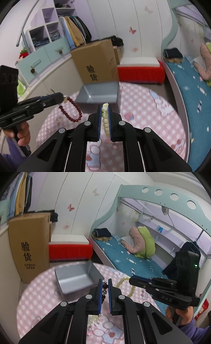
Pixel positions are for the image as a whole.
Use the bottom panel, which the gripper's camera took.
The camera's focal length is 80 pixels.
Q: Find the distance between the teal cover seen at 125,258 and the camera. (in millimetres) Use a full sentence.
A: From the lens, the teal cover seen at 125,258 is about 1263 mm away.
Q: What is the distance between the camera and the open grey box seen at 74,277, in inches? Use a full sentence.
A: Measured from the camera, the open grey box seen at 74,277 is 11.9 in away.
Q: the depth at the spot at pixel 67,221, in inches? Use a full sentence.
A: Measured from the camera, the spot at pixel 67,221 is 47.3 in away.
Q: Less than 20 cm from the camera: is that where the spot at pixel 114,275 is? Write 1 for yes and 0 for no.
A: 0
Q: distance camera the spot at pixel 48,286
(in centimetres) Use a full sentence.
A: The spot at pixel 48,286 lies at roughly 23.0 cm from the camera.
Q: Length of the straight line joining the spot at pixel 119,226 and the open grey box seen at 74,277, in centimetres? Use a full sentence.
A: The distance from the spot at pixel 119,226 to the open grey box seen at 74,277 is 180.4 cm.
